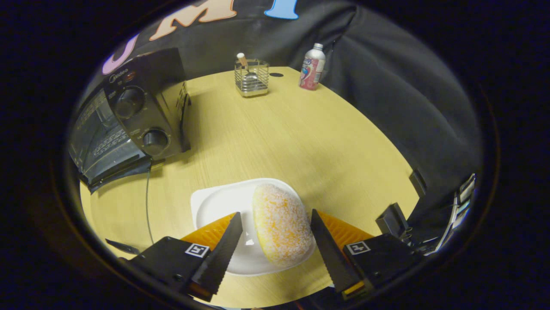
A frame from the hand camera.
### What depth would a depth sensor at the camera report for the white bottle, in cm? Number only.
33.2

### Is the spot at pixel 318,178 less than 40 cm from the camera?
yes

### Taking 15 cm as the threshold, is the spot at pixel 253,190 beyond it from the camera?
yes

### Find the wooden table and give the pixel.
300,137

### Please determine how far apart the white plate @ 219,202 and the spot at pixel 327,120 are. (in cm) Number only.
30.1

